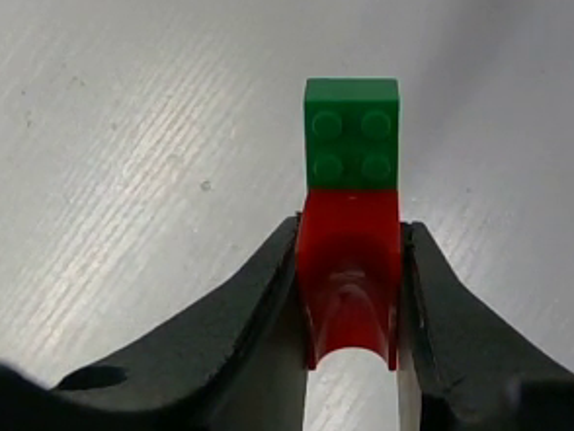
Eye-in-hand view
Input: What's the camera's distance to the surface at x=67, y=131?
(A) 17 in (B) 11 in
Output: B
Input: Estimate, in the real 3D scene, the distance from the surface at x=362, y=34 to the surface at x=573, y=240.
(A) 9 in (B) 4 in (C) 17 in (D) 35 in
Output: B
Input: Report the depth value at the surface at x=573, y=240.
(A) 7 in (B) 11 in
Output: B
Input: is the surface at x=270, y=8 further away than 20 in from cam
(A) No (B) Yes
Output: A
Input: If I'm looking through this camera, how far away is the surface at x=43, y=219?
(A) 11 in (B) 19 in
Output: A
